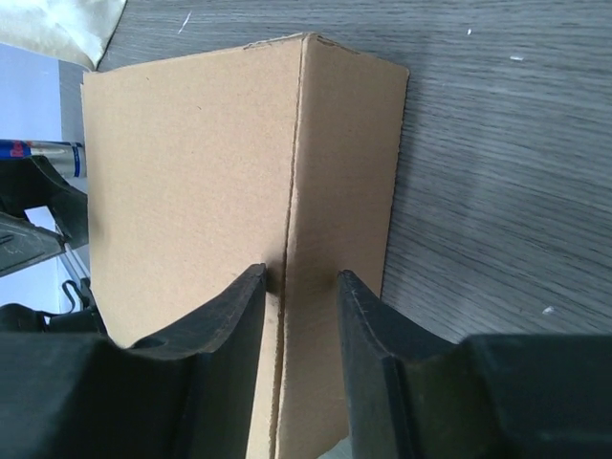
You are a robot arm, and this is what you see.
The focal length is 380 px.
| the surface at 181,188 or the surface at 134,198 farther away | surface at 134,198 |
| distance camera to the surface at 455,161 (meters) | 0.152 |
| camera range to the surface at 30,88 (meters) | 0.623 |
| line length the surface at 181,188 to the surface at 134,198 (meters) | 0.068 |
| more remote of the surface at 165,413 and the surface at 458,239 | surface at 458,239 |
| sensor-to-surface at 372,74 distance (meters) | 0.144 |
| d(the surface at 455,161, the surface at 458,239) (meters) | 0.032 |
